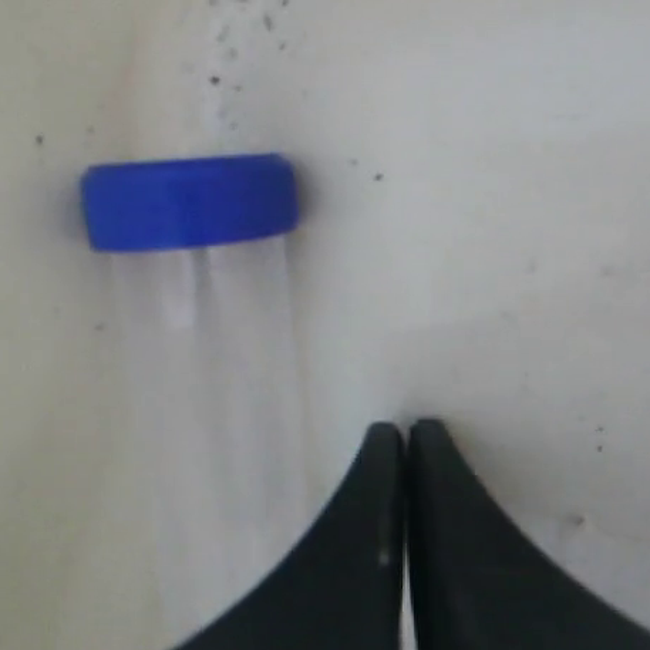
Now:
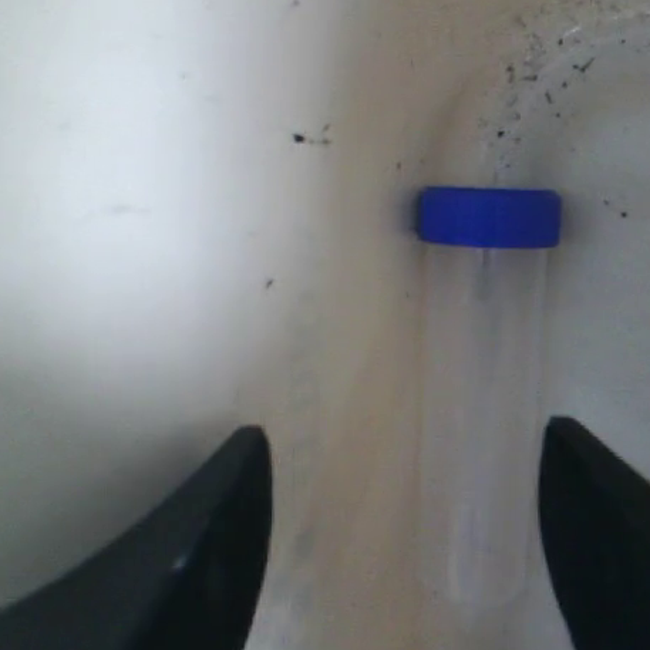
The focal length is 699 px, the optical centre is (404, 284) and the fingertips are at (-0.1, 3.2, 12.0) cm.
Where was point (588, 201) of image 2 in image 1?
[331, 163]
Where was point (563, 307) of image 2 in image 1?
[321, 309]
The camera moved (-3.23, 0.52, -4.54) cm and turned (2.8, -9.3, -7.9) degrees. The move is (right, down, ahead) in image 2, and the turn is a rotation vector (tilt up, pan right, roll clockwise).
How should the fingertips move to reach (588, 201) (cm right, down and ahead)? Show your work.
Same point in image 1: (331, 163)
Lens distortion: small
Without the rotation = (331, 163) rotated by (-2.8, 9.3, 7.9) degrees = (459, 197)
Shift in x = 459 - 588 = -129 px
Pixels from centre = 459 - 404 = 55 px
Depth = (focal length × move right - pixels from centre × move ahead) / shift = (699 × (-3.23) - 55 × (-4.54)) / (-129) = (-2257.77 - (-249.7)) / (-129) = -2008.07 / (-129) = 15.6 cm
Right of the camera = (x - centre x) × depth / focal length = (588 - 404) × 15.6 / 699 = 4.1 cm
Down from the camera = (y - centre y) × depth / focal length = (201 - 284) × 15.6 / 699 = -1.9 cm
Offset = (right, down, depth) - fingertips = (4.1, -1.9, 15.6) - (-0.1, 3.2, 12.0) = (4.2, -5.1, 3.6) cm
Is that point where the fingertips would close? no
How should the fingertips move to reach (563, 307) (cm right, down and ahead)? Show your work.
Same point in image 1: (321, 309)
Lens distortion: small
Without the rotation = (321, 309) rotated by (-2.8, 9.3, 7.9) degrees = (429, 339)
Shift in x = 429 - 563 = -134 px
Pixels from centre = 429 - 404 = 25 px
Depth = (focal length × move right - pixels from centre × move ahead) / shift = (699 × (-3.23) - 25 × (-4.54)) / (-134) = (-2257.77 - (-113.5)) / (-134) = -2144.27 / (-134) = 16.0 cm
Right of the camera = (x - centre x) × depth / focal length = (563 - 404) × 16.0 / 699 = 3.6 cm
Down from the camera = (y - centre y) × depth / focal length = (307 - 284) × 16.0 / 699 = 0.5 cm
Offset = (right, down, depth) - fingertips = (3.6, 0.5, 16.0) - (-0.1, 3.2, 12.0) = (3.7, -2.7, 4.0) cm
Is that point where the fingertips would close? no
